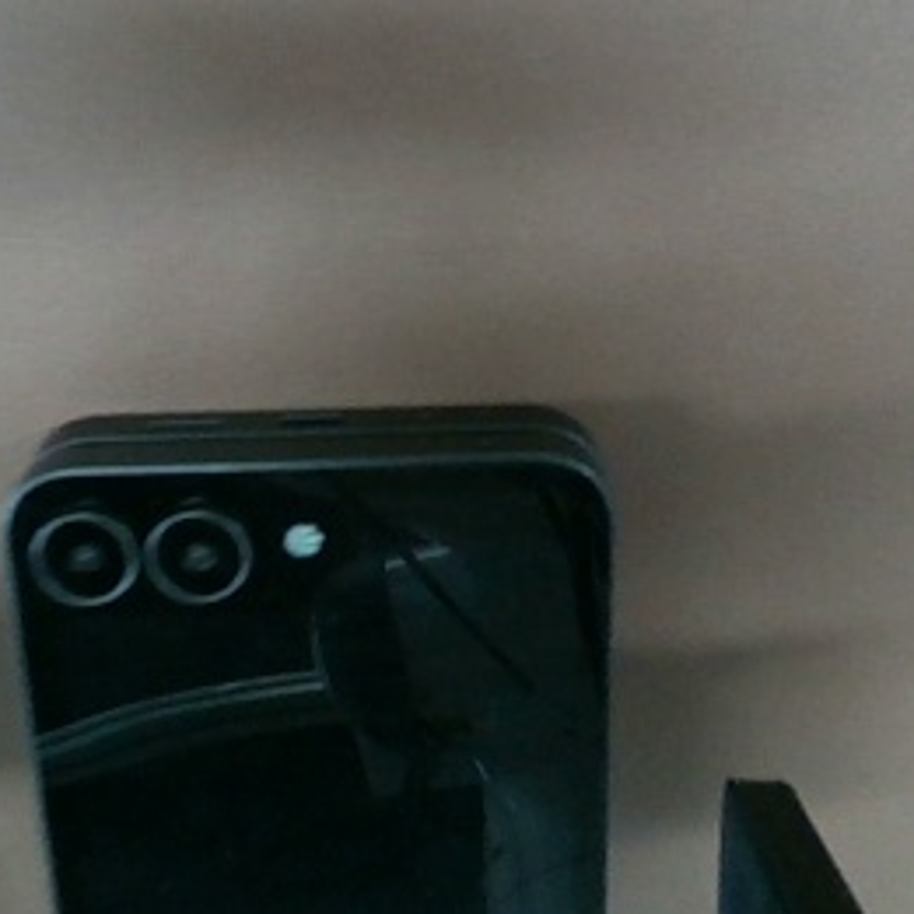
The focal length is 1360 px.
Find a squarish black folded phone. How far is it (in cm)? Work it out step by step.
Position in the image: (313, 712)
Endpoints: (30, 721), (607, 707)
Span in pixels = √((607 - 30)² + (721 - 707)²) = 577 px
Physical span ≈ 7.0 cm
Depth = focal length · physical span / span in pixels = 1360 · 7.0 / 577 = 16.5 cm
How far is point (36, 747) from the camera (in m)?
0.165
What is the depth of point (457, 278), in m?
0.162
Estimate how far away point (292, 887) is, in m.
0.171
